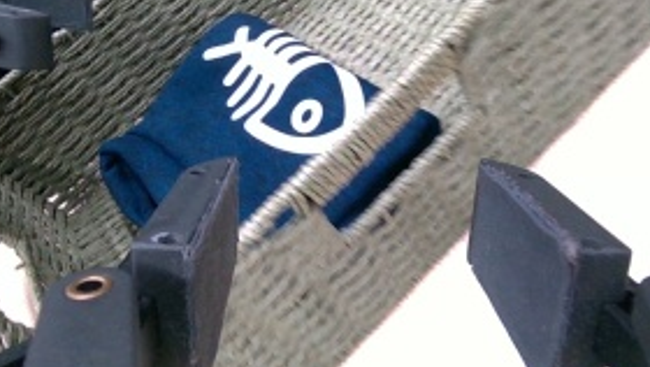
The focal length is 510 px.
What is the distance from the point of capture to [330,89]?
29.8 centimetres

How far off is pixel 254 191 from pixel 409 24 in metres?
0.190

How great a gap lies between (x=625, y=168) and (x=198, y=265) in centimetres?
25.9

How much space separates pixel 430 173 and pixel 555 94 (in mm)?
87

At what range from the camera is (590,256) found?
0.228 ft

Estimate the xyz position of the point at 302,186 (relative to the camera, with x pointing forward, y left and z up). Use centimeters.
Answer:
(18.8, 0.8, -0.1)

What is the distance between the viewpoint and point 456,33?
19.7 centimetres

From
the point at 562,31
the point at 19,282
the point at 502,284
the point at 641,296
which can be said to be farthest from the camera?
the point at 19,282

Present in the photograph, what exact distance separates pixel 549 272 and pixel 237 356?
0.544ft

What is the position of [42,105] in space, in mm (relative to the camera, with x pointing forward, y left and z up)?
(362, 209, 57)

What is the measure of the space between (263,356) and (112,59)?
0.872 ft

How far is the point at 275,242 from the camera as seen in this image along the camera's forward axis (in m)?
0.193

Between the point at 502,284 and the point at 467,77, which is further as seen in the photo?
the point at 467,77

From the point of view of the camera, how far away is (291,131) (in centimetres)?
30.0

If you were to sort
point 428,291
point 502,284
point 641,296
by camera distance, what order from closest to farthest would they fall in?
point 641,296 → point 502,284 → point 428,291

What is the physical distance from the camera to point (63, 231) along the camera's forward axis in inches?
15.41

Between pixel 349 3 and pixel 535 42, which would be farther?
pixel 349 3

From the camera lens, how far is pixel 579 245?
0.231 feet

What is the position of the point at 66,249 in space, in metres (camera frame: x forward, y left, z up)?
(0.367, 0.191, -0.049)

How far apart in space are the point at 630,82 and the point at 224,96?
0.825 feet

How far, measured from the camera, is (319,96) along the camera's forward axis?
0.981 feet

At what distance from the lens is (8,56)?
198 millimetres

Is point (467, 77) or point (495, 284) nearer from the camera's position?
point (495, 284)
